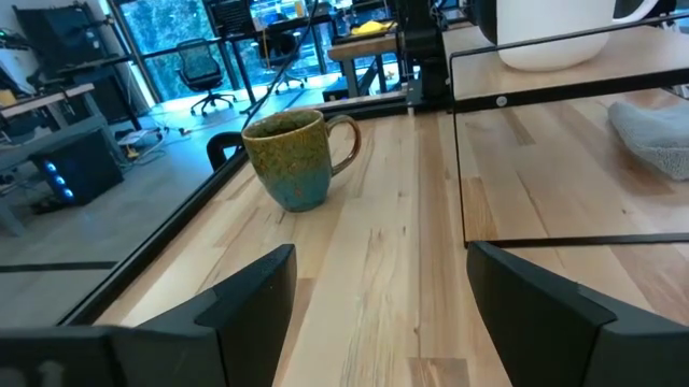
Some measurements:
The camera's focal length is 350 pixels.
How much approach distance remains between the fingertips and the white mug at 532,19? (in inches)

8.4 inches

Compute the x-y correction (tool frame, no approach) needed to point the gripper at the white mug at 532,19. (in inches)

right by 5.4 inches; up by 3.7 inches

